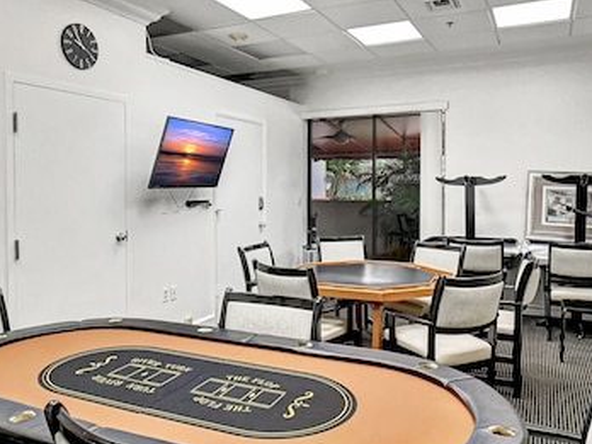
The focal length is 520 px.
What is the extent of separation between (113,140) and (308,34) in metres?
2.25

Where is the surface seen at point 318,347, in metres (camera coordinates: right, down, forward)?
(0.09, 0.52, 2.20)

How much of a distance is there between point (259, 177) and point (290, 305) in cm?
392

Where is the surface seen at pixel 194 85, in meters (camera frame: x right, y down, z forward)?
(-1.01, -1.36, 5.13)

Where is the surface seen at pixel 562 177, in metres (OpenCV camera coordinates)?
(2.95, -0.50, 5.87)

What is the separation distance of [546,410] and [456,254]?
151 cm

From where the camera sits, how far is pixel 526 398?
373 centimetres

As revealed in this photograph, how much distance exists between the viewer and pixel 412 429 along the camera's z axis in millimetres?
1546

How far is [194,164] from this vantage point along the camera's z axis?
482 centimetres

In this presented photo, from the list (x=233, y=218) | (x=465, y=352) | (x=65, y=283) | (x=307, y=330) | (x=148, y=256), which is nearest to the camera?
(x=307, y=330)

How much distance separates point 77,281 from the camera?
3929mm

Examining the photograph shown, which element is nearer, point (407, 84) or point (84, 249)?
point (84, 249)

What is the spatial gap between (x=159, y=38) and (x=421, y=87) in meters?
3.31

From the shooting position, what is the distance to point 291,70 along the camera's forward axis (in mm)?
6999

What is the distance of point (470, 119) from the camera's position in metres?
6.48

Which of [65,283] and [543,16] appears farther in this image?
[543,16]

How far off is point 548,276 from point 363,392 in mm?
3926

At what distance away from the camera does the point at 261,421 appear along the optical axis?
1579mm

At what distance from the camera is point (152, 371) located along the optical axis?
6.51 ft

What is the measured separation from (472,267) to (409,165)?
2225mm

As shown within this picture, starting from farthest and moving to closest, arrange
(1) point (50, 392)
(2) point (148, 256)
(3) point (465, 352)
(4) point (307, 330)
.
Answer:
(2) point (148, 256)
(3) point (465, 352)
(4) point (307, 330)
(1) point (50, 392)

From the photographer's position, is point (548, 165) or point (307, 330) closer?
point (307, 330)

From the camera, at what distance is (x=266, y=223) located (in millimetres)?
6549
